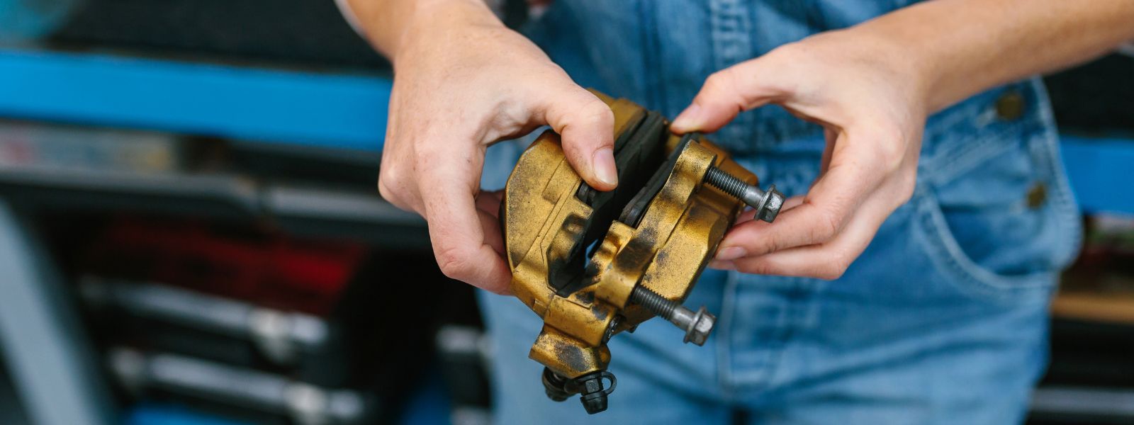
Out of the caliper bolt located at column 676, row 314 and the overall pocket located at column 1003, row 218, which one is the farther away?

the overall pocket

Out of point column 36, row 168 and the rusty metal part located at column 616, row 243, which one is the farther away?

point column 36, row 168

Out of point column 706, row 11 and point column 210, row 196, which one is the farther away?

point column 210, row 196

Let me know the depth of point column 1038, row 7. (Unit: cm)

around 45.9 cm

